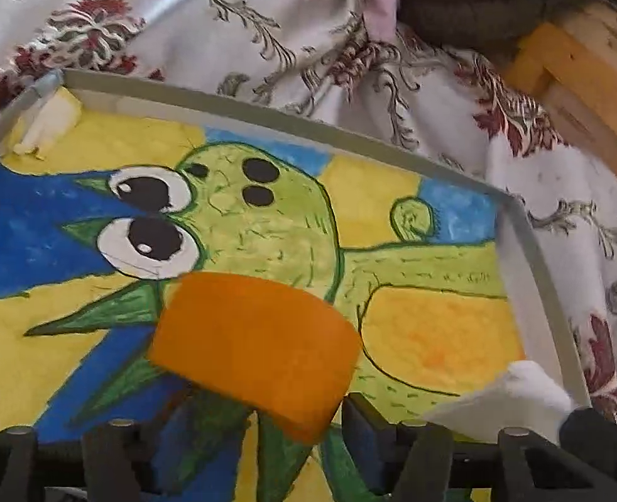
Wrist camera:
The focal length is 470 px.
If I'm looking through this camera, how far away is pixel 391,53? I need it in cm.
48.7 cm, roughly.

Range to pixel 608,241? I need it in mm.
Estimated at 312 mm.

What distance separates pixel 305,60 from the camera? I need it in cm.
38.1 cm or so.

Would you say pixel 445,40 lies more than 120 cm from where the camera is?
No.

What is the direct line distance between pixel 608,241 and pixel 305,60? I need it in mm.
About 287 mm.

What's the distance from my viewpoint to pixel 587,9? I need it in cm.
45.1 cm.

